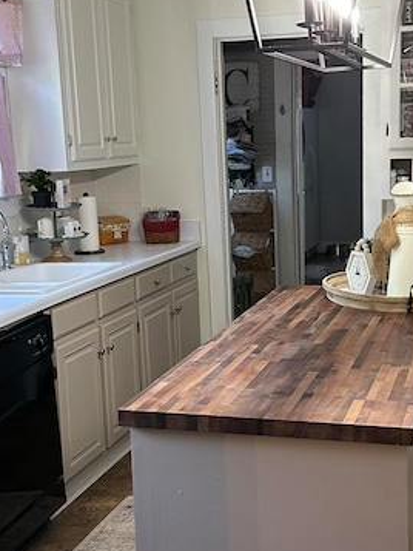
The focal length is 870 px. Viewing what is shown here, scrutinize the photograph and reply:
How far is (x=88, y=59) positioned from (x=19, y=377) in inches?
74.8

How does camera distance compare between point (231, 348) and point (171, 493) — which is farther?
point (231, 348)

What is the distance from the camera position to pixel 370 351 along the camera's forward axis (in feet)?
7.60

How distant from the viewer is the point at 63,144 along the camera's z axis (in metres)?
4.18

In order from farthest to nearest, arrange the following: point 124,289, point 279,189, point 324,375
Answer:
point 279,189
point 124,289
point 324,375

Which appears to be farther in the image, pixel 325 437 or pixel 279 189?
pixel 279 189

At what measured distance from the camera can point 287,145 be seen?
657cm

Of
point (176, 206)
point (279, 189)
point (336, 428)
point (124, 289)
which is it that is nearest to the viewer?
point (336, 428)

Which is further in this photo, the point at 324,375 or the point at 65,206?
the point at 65,206

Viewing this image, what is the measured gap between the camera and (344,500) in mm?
1807

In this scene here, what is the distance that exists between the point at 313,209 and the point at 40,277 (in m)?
5.26

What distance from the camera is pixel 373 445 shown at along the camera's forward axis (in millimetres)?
1757

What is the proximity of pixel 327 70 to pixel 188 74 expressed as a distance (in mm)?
2287

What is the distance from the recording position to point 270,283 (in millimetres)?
6616

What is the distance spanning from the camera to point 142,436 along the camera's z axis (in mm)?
1936

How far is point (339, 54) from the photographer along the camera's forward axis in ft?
8.27

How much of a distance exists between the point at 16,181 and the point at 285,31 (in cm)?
166

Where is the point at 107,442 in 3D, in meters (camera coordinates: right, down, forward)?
(-0.44, 0.75, 3.93)

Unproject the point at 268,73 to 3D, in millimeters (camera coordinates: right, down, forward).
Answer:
(480, -1531, 6635)

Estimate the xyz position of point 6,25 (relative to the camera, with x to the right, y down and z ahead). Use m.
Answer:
(-0.88, -1.11, 3.97)

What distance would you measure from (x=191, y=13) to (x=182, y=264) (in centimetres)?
138

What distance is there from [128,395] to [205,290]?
3.60ft

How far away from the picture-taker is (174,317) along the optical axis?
4647mm
